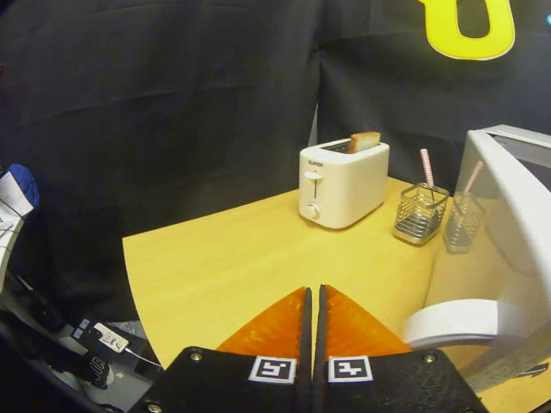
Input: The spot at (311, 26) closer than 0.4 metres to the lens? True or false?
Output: False
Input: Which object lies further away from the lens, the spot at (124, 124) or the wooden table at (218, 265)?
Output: The spot at (124, 124)
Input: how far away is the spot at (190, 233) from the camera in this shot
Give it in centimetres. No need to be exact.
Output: 51 centimetres
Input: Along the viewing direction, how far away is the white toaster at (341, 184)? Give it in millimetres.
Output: 446 millimetres
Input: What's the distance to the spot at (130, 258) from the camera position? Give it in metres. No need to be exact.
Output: 0.43 metres
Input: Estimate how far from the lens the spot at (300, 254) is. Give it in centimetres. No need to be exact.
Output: 45 centimetres
